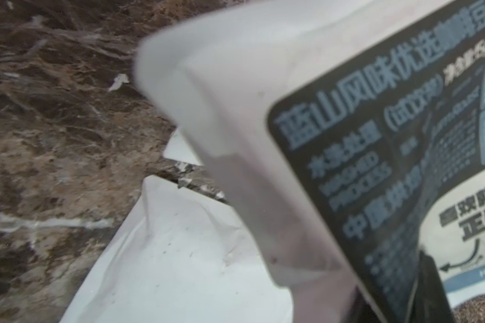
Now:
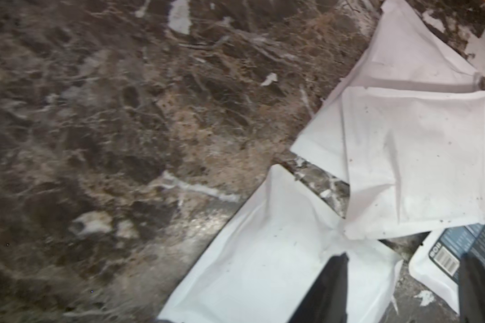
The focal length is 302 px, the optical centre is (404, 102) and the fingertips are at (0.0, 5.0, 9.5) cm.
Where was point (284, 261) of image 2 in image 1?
[181, 275]
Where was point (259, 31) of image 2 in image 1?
[89, 27]
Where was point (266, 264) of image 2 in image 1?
[160, 283]
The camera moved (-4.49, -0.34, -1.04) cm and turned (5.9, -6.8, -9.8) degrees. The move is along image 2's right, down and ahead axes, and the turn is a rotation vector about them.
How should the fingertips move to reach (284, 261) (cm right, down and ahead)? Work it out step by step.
In image 1: (181, 275)
Lens distortion: small
Corrected for the turn = (181, 275) rotated by (-5.9, 6.8, 9.8) degrees = (194, 264)
Shift in x = 194 - 284 = -90 px
Pixels from centre = 194 - 404 = -210 px
Depth = (focal length * move right - pixels from centre * move ahead) / shift = (302 * (-4.49) - (-210) * (-1.04)) / (-90) = (-1355.98 - 218.4) / (-90) = -1574.38 / (-90) = 17.5 cm
Right of the camera ≈ -7.0 cm
Down from the camera ≈ 8.7 cm
Offset = (right, down, depth) - fingertips = (-7.0, 8.7, 17.5) - (0.0, 5.0, 9.5) = (-7.0, 3.7, 8.0) cm
Between the fingers? no
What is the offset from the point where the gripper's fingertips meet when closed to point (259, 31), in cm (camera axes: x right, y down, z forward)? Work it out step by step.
In image 1: (89, 27)
Lens distortion: small
Corrected for the turn = (89, 27) rotated by (-5.9, 6.8, 9.8) degrees = (175, 22)
Shift in x = 175 - 259 = -84 px
Pixels from centre = 175 - 404 = -229 px
Depth = (focal length * move right - pixels from centre * move ahead) / shift = (302 * (-4.49) - (-229) * (-1.04)) / (-84) = (-1355.98 - 238.16) / (-84) = -1594.14 / (-84) = 19.0 cm
Right of the camera ≈ -9.1 cm
Down from the camera ≈ -4.2 cm
Offset = (right, down, depth) - fingertips = (-9.1, -4.2, 19.0) - (0.0, 5.0, 9.5) = (-9.1, -9.2, 9.5) cm
Between the fingers? no
